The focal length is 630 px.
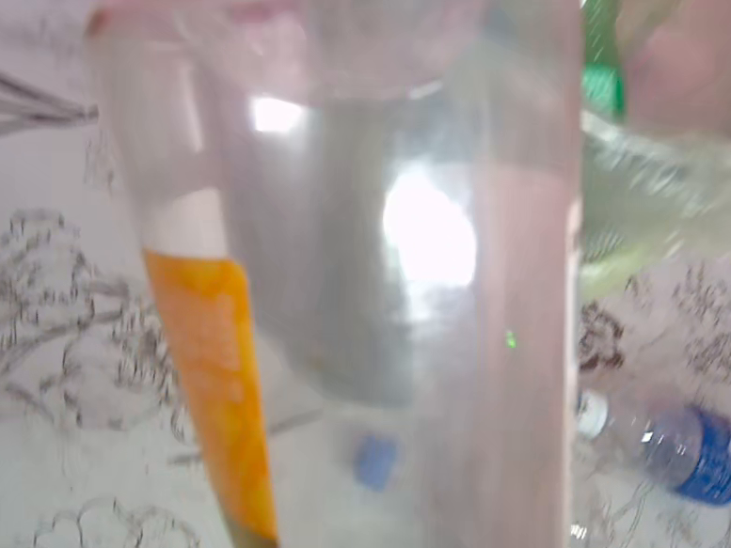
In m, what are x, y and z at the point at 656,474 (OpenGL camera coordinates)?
(0.222, -0.141, -0.474)

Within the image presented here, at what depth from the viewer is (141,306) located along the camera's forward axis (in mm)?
426

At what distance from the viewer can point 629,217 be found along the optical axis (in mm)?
217

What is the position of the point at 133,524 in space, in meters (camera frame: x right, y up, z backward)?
(-0.125, -0.127, -0.367)

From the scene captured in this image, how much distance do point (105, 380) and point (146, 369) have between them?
23 millimetres

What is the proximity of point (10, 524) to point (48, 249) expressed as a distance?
0.156 metres

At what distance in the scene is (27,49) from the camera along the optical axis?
0.493 meters

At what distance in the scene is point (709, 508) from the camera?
50.5cm

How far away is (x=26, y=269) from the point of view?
1.355 ft

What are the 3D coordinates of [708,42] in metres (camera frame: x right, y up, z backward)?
(0.194, 0.123, -0.334)

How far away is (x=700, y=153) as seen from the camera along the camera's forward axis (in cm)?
20.3

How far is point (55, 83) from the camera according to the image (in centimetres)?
48.7

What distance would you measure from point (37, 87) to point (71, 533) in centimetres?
29.7

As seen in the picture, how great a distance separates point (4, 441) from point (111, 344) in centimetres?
7.3

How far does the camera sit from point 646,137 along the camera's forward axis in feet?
0.659

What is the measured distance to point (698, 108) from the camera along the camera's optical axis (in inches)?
12.86
